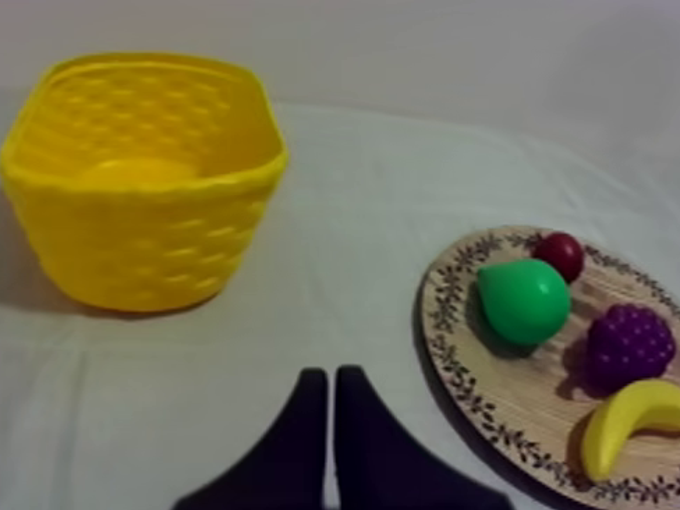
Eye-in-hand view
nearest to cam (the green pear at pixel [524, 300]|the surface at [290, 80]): green pear at pixel [524, 300]
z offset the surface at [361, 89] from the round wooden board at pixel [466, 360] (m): 0.31
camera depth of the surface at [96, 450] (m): 0.27
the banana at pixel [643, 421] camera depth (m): 0.34
